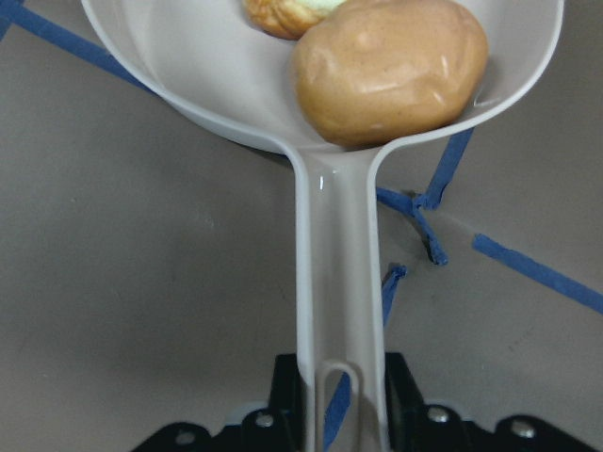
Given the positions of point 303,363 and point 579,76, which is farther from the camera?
point 579,76

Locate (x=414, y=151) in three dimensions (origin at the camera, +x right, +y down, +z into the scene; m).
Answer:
(0.059, -0.041, 0.236)

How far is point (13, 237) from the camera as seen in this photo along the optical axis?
0.698ft

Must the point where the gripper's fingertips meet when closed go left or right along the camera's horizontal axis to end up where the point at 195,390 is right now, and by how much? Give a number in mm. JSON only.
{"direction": "left", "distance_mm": 66}

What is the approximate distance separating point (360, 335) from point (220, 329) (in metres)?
0.093

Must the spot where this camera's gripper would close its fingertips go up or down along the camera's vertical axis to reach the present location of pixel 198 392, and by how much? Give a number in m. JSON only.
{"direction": "down", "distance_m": 0.024}

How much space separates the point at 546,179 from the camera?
24.2 cm

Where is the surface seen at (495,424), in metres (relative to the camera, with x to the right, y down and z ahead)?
(0.046, 0.048, 0.105)

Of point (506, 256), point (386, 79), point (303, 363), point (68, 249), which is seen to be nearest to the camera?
point (303, 363)

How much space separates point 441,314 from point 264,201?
0.110m

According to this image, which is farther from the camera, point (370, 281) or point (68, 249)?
point (68, 249)

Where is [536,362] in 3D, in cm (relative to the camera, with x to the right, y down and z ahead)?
(12.4, 7.2, 23.3)

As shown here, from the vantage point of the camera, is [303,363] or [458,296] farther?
[458,296]

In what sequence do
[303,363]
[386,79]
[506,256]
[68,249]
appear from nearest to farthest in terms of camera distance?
[303,363]
[386,79]
[68,249]
[506,256]

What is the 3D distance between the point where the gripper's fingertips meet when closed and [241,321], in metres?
0.075

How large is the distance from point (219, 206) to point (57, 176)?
80 millimetres

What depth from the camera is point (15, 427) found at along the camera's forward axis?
20.7cm

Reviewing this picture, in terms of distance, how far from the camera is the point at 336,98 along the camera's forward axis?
20.1 cm

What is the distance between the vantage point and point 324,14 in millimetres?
213

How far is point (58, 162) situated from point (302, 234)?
13.9cm

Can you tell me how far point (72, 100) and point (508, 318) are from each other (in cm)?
25.3

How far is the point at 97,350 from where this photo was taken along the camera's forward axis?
0.213 m

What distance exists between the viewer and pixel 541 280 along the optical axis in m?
0.237

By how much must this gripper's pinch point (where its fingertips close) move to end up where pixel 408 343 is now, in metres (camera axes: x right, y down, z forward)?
(0.042, 0.003, 0.067)

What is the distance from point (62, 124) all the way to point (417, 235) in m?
0.190

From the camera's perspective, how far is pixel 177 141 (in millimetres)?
224

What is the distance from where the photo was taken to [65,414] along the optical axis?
0.209 m
